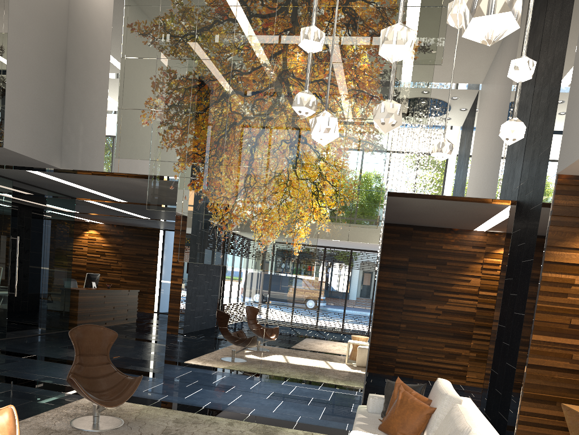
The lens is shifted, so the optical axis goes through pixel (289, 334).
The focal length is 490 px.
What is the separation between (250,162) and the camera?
5485mm

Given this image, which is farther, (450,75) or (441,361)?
(441,361)

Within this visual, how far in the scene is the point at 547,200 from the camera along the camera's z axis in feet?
15.3

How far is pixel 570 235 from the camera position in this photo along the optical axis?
4.52 metres

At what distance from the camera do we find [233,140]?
5502 mm

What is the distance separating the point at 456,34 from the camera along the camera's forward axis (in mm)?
5807

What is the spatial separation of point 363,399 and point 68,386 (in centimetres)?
382

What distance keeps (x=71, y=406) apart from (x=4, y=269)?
4657 millimetres

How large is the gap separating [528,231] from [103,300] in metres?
9.48

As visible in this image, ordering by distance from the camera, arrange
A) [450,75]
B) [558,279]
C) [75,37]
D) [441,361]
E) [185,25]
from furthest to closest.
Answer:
[441,361], [75,37], [450,75], [185,25], [558,279]

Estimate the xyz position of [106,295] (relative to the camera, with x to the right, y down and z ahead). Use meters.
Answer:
(-4.40, -0.93, 11.69)

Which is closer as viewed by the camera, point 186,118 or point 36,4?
point 186,118

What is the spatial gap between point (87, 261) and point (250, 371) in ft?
39.9

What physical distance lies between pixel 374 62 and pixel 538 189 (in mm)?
2166

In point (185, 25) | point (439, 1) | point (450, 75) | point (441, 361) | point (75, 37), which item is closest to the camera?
point (439, 1)

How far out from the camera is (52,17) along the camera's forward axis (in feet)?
21.1

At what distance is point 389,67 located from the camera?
5.11 meters

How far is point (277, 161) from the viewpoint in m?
5.43

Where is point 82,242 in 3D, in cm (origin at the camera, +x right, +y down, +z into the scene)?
(-704, -315, 1661)

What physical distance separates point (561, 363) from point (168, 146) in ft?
15.7

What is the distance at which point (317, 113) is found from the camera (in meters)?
5.30

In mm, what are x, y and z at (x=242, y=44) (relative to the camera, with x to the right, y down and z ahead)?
(-515, -3201, 5384)

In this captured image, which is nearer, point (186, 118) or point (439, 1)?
point (439, 1)
